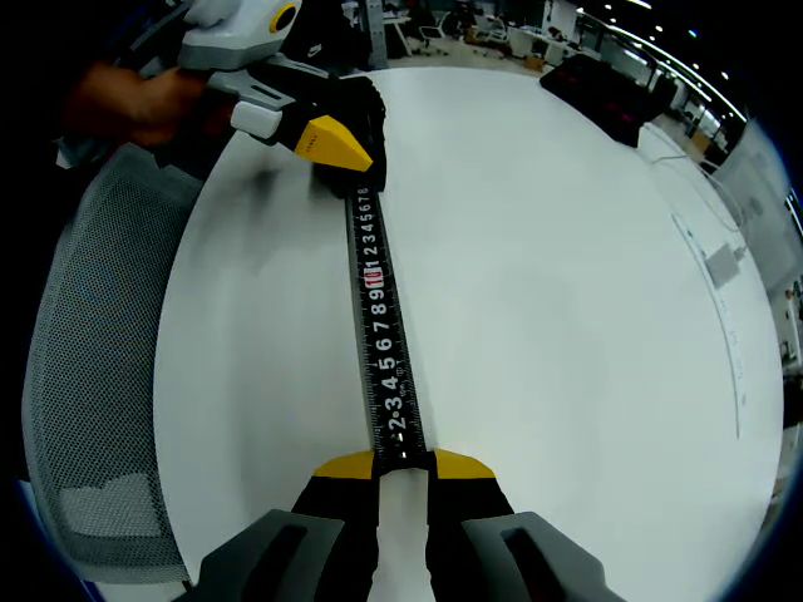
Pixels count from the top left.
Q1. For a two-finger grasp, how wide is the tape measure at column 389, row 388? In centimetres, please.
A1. 2.3 centimetres

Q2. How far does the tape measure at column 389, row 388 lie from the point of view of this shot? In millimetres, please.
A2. 117 millimetres

